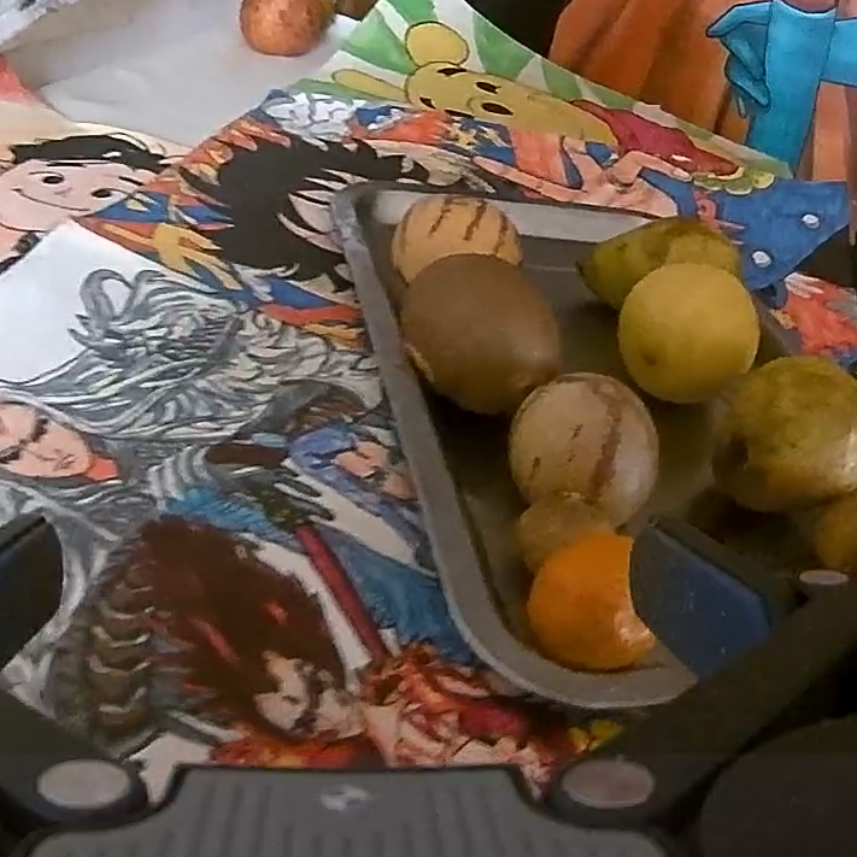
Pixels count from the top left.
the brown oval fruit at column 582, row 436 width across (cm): 4.6
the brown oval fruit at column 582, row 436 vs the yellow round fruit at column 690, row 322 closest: brown oval fruit
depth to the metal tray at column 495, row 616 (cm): 21.5
